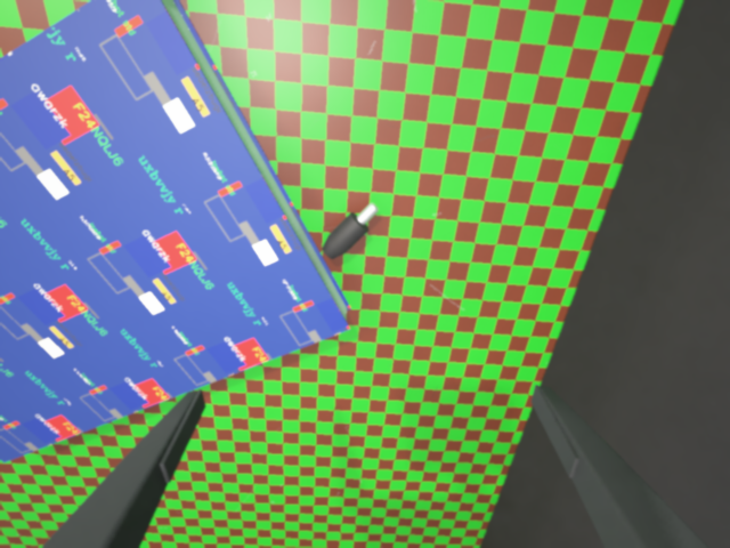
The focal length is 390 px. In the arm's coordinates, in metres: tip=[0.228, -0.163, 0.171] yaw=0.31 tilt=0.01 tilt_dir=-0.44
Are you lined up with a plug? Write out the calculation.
Plug: pixel (348, 232)
Spot straight below the gripper: (364, 234)
Error right in the image ≈ -0.008 m
Error up in the image ≈ 0.006 m
Image right, in the arm's axes = (cos(yaw), sin(yaw)) = (cos(0.31), sin(0.31)) = (0.952, 0.305)
Image up, in the arm's axes = (-sin(yaw), cos(yaw)) = (-0.305, 0.952)
Move = error right * image right + error up * image up = -0.008 * (0.952, 0.305) + 0.006 * (-0.305, 0.952) = (-0.009, 0.003) m
New position = tip + move = (0.228, -0.163) + (-0.009, 0.003) = (0.219, -0.160) m
Length of the move = sqrt((-0.009)^2 + 0.003^2) = 0.009 m
Lined up (within 0.02 m)? 0.009 < 0.02, so yes
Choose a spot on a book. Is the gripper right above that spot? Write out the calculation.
Book: pixel (137, 227)
Spot straight below the gripper: (364, 234)
Error right in the image ≈ -0.102 m
Error up in the image ≈ 0.013 m
Image right, in the arm's axes = (cos(yaw), sin(yaw)) = (cos(0.31), sin(0.31)) = (0.952, 0.305)
Image up, in the arm's axes = (-sin(yaw), cos(yaw)) = (-0.305, 0.952)
Move = error right * image right + error up * image up = -0.102 * (0.952, 0.305) + 0.013 * (-0.305, 0.952) = (-0.101, -0.019) m
New position = tip + move = (0.228, -0.163) + (-0.101, -0.019) = (0.127, -0.182) m
Length of the move = sqrt((-0.101)^2 + (-0.019)^2) = 0.103 m
Lined up (within 0.02 m)? 0.103 >= 0.02, so no
